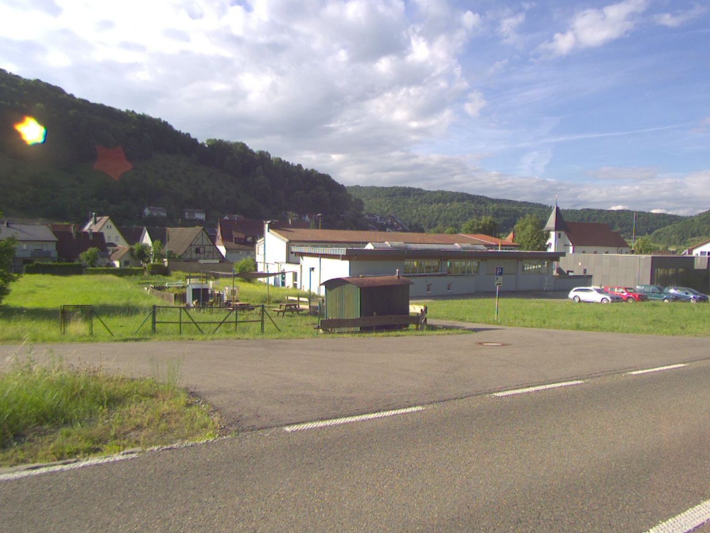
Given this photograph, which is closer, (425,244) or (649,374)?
(649,374)

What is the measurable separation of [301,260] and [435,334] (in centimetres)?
4683

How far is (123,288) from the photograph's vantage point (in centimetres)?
4100

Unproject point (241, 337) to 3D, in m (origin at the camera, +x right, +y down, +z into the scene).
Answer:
(-3.01, 1.79, 12.48)

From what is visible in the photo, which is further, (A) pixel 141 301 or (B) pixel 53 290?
(B) pixel 53 290

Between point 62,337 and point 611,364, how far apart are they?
46.8ft

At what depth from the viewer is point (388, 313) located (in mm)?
17449

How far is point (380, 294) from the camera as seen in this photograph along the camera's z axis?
18255mm

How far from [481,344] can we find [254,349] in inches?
204

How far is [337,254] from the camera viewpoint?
5145 cm

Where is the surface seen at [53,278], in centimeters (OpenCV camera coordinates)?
(-3591, 138, 5520)

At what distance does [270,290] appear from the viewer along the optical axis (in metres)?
42.3

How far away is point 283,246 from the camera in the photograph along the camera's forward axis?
64490 millimetres

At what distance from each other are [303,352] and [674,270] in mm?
81599

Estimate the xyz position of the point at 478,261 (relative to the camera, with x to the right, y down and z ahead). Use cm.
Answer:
(1468, -60, 5800)

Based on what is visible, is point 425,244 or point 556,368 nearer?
point 556,368

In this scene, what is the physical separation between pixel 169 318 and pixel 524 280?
173ft

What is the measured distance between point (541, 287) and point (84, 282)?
53029 mm

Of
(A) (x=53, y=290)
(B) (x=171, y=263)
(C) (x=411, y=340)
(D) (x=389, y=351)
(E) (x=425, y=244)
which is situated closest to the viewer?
(D) (x=389, y=351)

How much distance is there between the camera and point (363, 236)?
7050 cm

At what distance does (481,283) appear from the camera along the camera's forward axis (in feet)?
192

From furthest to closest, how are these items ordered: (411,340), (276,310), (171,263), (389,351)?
(171,263), (276,310), (411,340), (389,351)

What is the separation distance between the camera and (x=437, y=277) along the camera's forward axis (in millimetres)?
52558
